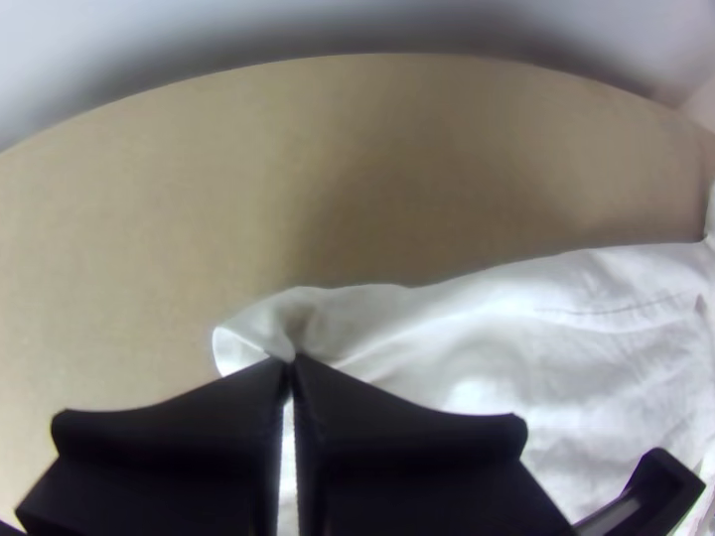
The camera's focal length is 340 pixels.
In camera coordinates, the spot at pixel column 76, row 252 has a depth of 137 mm.
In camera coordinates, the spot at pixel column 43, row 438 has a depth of 110 mm.
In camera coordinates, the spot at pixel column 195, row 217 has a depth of 150 mm.
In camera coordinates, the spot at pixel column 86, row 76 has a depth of 279 mm.
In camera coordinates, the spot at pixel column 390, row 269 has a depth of 158 mm.
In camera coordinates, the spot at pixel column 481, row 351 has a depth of 150 mm.
